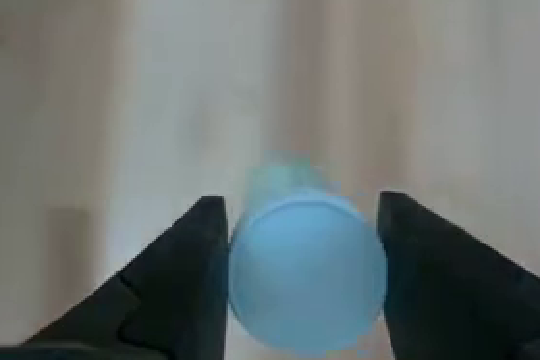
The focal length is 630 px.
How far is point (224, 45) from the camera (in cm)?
38.2
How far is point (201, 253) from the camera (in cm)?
8.1
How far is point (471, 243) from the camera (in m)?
0.084
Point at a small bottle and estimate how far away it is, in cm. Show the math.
Pixel: (303, 270)
Edges: (230, 258), (384, 258)
Apparent size = 384 - 230 = 154 px
True size ~ 2.3 cm
Distance = focal length * true size / apparent size = 630 * 2.3 / 154 = 9.4 cm
